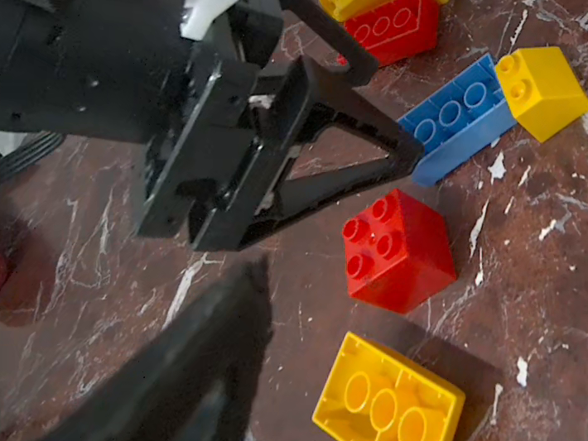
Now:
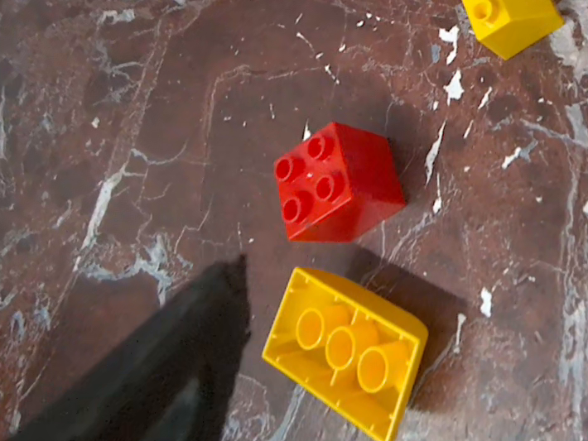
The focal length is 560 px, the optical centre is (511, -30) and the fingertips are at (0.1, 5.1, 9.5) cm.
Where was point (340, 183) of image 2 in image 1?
[398, 242]
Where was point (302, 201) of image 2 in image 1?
[364, 260]
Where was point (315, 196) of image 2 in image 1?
[375, 256]
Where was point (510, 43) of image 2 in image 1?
[545, 124]
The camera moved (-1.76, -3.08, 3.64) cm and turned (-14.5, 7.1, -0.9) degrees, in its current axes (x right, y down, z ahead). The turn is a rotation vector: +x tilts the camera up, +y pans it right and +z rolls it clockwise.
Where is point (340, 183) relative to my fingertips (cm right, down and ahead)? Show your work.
Match in image 1: (398, 242)
Lens distortion: small
Without the rotation = (398, 242) rotated by (14.5, -7.1, 0.9) degrees = (333, 86)
Parallax in y = 86 - 183 = -97 px
Pixels from centre = 86 - (-30) = 116 px
Depth = (focal length * move down - pixels from centre * move ahead) / parallax = (560 * (-3.08) - 116 * 3.64) / (-97) = (-1724.8 - 422.24) / (-97) = -2147.04 / (-97) = 22.1 cm
Right of the camera: about -6.7 cm
Down from the camera: about 7.9 cm
Offset = (right, down, depth) - fingertips = (-6.7, 7.9, 22.1) - (0.1, 5.1, 9.5) = (-6.8, 2.8, 12.6) cm
Is that point where the fingertips would close? no
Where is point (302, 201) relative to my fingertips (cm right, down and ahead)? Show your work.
Match in image 1: (364, 260)
Lens distortion: small
Without the rotation = (364, 260) rotated by (14.5, -7.1, 0.9) degrees = (301, 103)
Parallax in y = 103 - 201 = -98 px
Pixels from centre = 103 - (-30) = 133 px
Depth = (focal length * move down - pixels from centre * move ahead) / parallax = (560 * (-3.08) - 133 * 3.64) / (-98) = (-1724.8 - 484.12) / (-98) = -2208.92 / (-98) = 22.5 cm
Right of the camera: about -8.4 cm
Down from the camera: about 8.6 cm
Offset = (right, down, depth) - fingertips = (-8.4, 8.6, 22.5) - (0.1, 5.1, 9.5) = (-8.5, 3.5, 13.0) cm
Is that point where the fingertips would close? no
